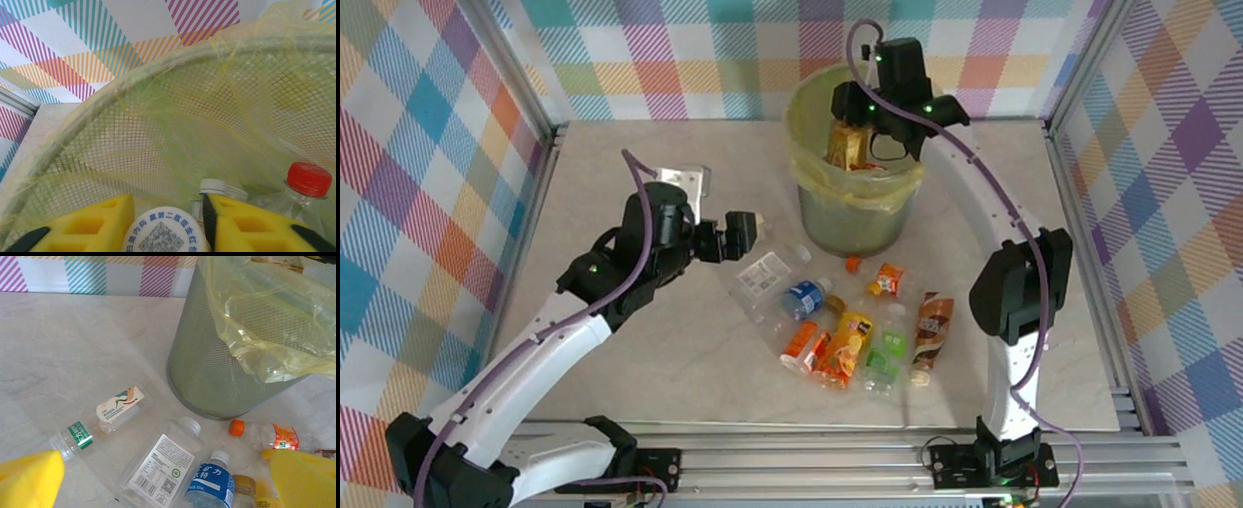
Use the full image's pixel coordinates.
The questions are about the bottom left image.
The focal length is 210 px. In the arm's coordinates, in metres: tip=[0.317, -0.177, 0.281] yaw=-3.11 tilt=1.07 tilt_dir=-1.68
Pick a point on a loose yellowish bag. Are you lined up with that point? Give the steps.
Loose yellowish bag: at (273, 335)
Going straight down, the gripper lands at: (124, 500)
Error right in the picture ≈ 0.111 m
Error up in the picture ≈ 0.125 m
Picture right, in the arm's axes = (cos(yaw), sin(yaw)) = (cos(-3.11), sin(-3.11)) = (-1.000, -0.032)
Picture up, in the arm's axes = (-sin(yaw), cos(yaw)) = (0.032, -1.000)
Move = error right · picture right + error up · picture up = 0.111 · (-1.000, -0.032) + 0.125 · (0.032, -1.000) = (-0.107, -0.129) m
Target = tip + move = (0.317, -0.177) + (-0.107, -0.129) = (0.210, -0.306) m
Distance to move = √((-0.107)² + (-0.129)²) = 0.168 m
Lined up (within 0.02 m)? 0.168 ≥ 0.02, so no
